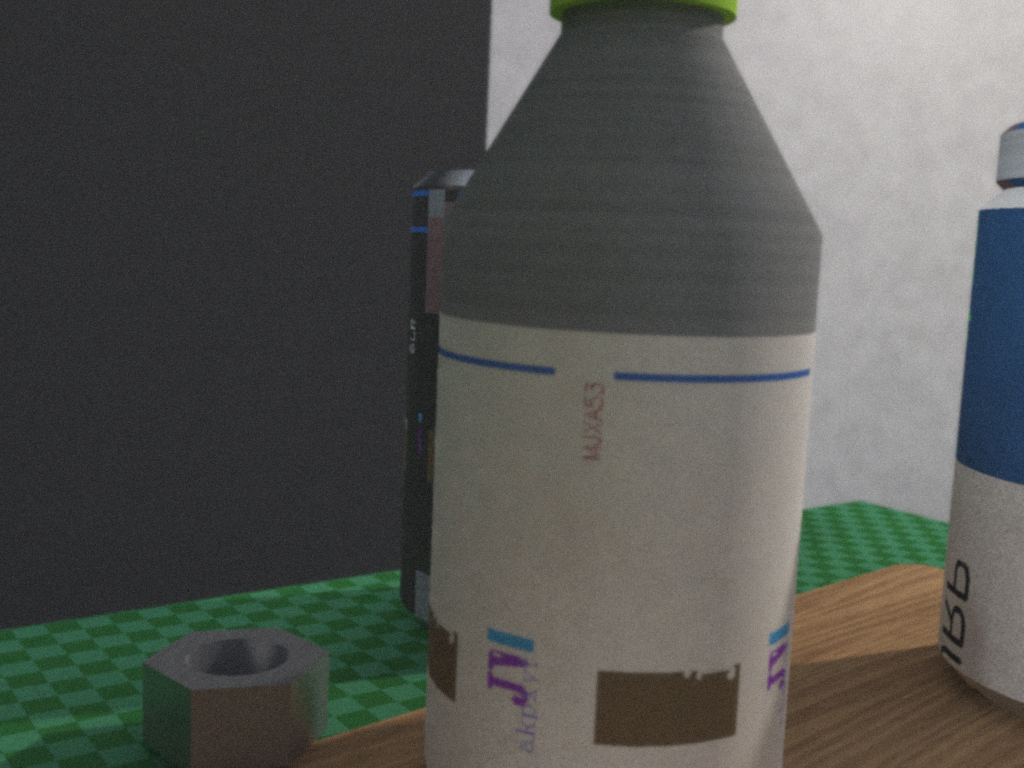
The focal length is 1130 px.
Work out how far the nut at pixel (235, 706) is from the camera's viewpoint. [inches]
It's about 8.5 inches away.
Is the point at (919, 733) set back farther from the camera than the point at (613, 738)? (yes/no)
yes
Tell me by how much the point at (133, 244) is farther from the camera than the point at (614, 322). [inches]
Roughly 17.9 inches.
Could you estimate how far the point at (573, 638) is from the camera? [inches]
Maybe 6.5 inches.
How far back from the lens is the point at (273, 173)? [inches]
It's roughly 25.8 inches from the lens.
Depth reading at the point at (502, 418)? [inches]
I'd estimate 6.6 inches.
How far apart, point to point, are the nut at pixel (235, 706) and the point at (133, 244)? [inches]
Estimated: 17.6 inches.
